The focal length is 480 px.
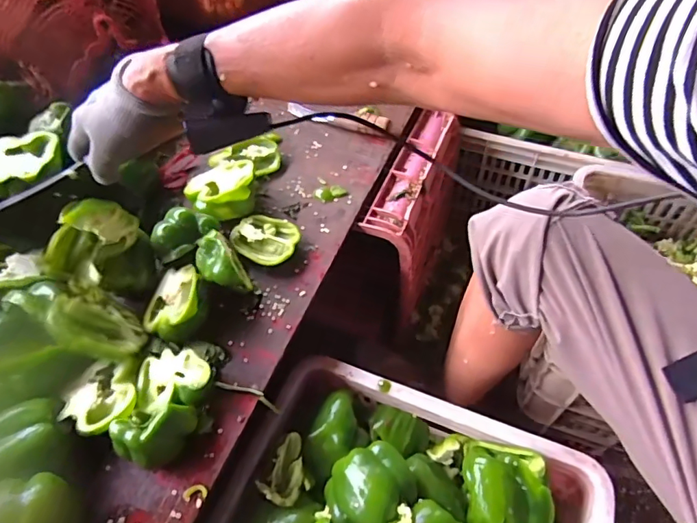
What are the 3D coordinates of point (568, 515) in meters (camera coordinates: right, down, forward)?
(0.241, 0.278, 0.533)

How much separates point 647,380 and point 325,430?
317 mm

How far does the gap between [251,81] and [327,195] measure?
29.7cm

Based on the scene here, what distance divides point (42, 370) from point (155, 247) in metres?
0.17

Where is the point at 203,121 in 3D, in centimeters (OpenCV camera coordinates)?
(-11.9, -11.5, 39.5)

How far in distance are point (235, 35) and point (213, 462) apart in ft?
1.26

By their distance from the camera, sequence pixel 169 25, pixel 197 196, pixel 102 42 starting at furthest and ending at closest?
pixel 169 25 > pixel 102 42 > pixel 197 196

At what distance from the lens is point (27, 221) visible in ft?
1.77

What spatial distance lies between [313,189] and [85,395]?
0.36 metres

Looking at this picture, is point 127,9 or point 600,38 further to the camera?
point 127,9

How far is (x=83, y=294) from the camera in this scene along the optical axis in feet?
1.71

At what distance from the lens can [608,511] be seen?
0.48 meters

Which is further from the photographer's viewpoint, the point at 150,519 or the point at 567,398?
the point at 567,398

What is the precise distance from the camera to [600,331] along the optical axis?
460 mm

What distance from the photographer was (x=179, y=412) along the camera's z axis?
0.46 m

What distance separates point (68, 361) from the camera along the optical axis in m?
0.51

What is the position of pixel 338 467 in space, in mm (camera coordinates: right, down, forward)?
(-10, 218, 512)

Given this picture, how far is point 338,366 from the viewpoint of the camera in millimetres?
576

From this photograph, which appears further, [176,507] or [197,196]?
[197,196]

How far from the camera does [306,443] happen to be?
0.53 meters

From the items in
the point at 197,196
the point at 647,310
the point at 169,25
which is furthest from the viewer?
the point at 169,25

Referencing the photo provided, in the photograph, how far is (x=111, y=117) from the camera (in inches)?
15.24

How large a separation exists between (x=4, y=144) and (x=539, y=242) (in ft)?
2.03
